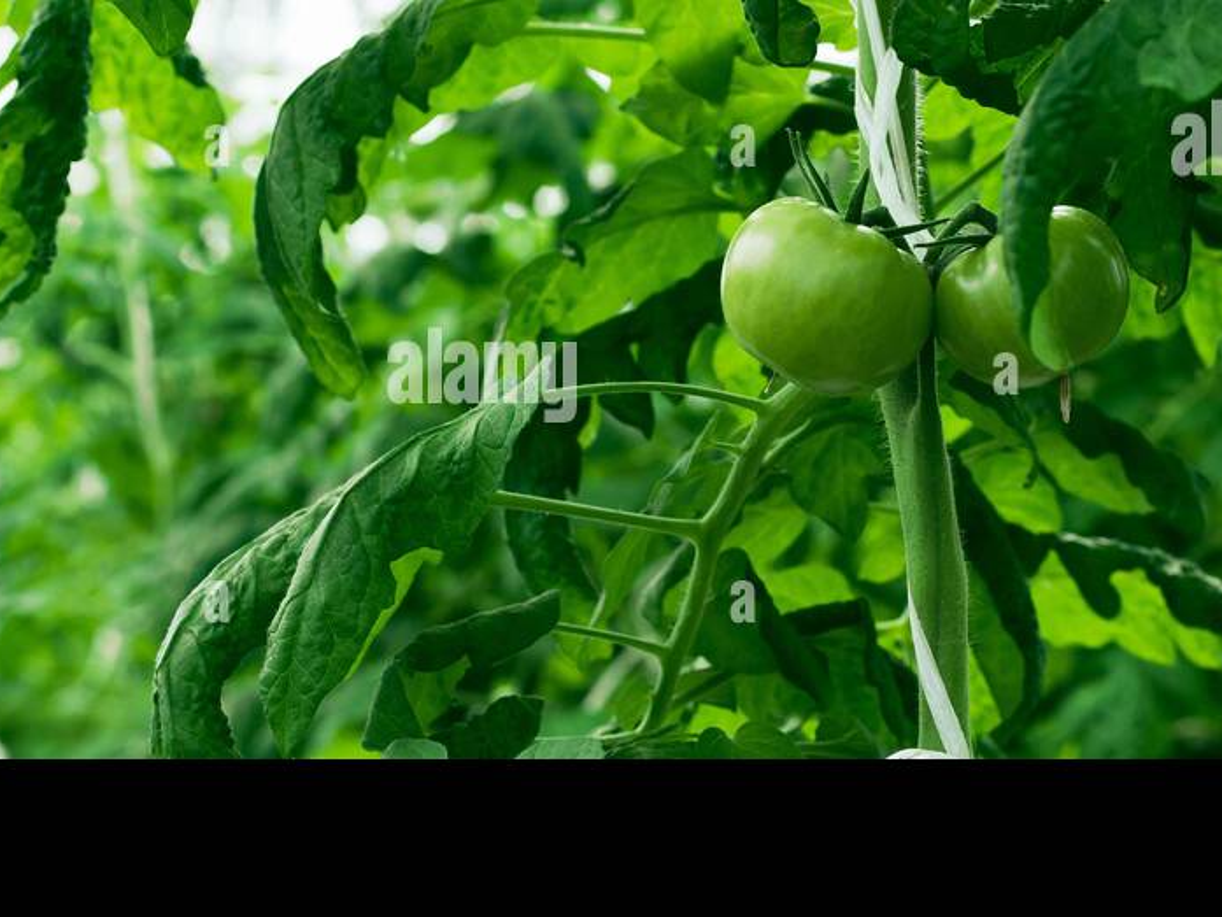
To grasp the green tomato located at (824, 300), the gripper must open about 68 mm.
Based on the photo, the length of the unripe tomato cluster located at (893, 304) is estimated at 128 mm.
